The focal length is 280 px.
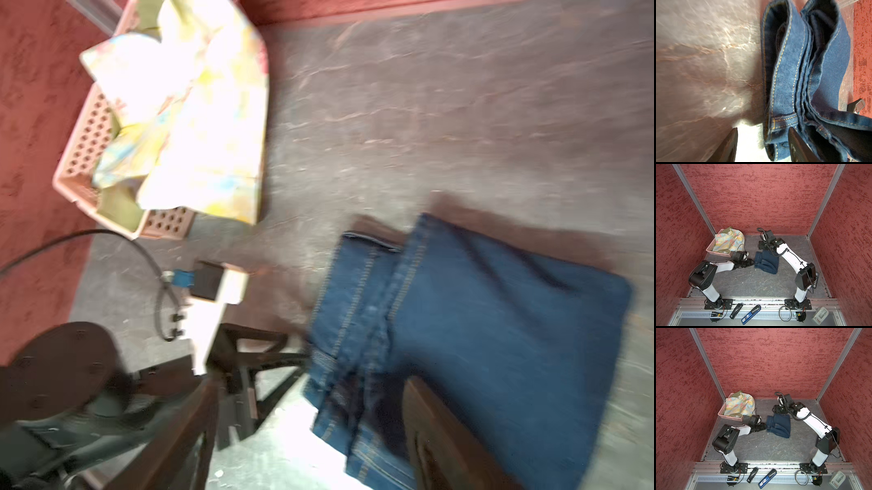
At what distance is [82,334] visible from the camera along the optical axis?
17.9cm

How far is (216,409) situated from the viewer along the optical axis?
95mm

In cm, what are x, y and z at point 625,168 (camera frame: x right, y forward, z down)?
(26.5, 26.5, -6.5)

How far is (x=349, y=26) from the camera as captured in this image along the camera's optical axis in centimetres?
38.2

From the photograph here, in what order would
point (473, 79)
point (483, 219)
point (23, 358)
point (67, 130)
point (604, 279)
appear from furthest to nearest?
point (67, 130) → point (473, 79) → point (483, 219) → point (604, 279) → point (23, 358)

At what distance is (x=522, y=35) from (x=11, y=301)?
851mm

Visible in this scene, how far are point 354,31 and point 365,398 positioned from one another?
0.425 metres

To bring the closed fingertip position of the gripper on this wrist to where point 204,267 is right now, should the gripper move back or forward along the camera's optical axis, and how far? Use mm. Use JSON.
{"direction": "forward", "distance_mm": 146}

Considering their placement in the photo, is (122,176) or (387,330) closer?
(387,330)

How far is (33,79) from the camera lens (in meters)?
0.427

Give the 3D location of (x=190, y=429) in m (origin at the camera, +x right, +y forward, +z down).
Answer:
(-0.037, 0.073, 0.046)

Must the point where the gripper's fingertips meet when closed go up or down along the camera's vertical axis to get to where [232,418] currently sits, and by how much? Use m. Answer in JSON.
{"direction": "down", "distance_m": 0.092}

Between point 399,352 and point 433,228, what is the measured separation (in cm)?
11.1

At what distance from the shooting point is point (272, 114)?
40.4 cm

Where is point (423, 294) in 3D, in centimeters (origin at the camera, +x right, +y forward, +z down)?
(8.4, 25.3, 4.1)

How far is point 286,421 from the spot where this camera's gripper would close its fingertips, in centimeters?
28.2

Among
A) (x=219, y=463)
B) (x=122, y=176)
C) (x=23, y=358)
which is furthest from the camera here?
(x=122, y=176)

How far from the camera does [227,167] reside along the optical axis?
357 mm

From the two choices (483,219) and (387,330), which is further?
(483,219)

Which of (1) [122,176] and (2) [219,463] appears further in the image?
(1) [122,176]

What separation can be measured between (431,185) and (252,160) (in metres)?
0.230

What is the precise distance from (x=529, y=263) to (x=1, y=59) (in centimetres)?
75.3

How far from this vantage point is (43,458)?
0.531 ft

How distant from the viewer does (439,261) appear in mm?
252

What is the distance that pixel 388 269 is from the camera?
0.286m

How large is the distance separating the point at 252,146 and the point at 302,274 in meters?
0.177

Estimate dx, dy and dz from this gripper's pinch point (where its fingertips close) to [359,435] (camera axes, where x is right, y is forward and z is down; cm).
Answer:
(3.5, 14.8, 10.5)
